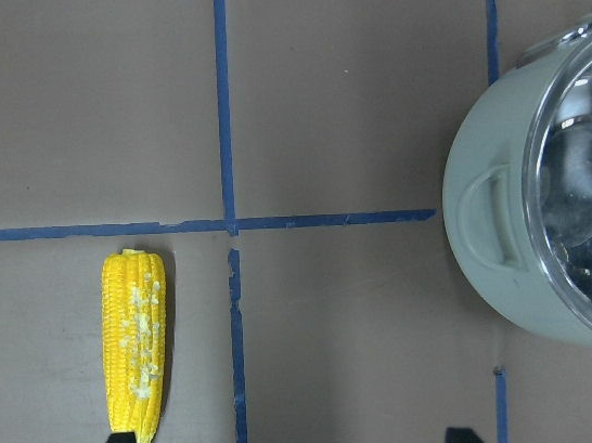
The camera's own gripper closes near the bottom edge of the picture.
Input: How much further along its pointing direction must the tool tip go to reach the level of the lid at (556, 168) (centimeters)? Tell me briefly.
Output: About 25.6 centimeters, forward only.
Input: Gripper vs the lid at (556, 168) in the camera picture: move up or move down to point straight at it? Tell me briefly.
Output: Up, toward the lid at (556, 168).
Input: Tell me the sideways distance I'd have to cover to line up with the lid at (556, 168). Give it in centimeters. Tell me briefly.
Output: That's 23.2 centimeters right.
